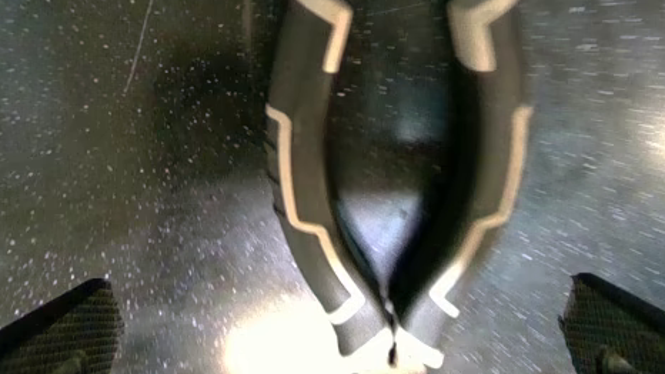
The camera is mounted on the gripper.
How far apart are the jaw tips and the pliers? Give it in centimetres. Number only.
2.8
